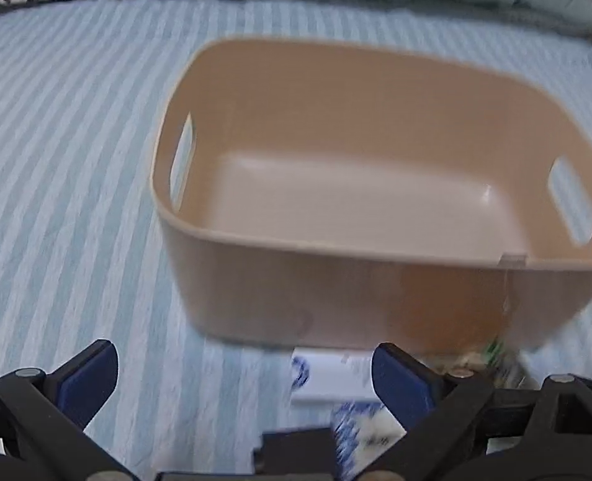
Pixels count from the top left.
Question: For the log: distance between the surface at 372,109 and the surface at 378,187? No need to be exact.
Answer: 7 cm

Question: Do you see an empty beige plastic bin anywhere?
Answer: yes

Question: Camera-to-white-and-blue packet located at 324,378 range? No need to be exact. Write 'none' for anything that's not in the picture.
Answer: 27 cm

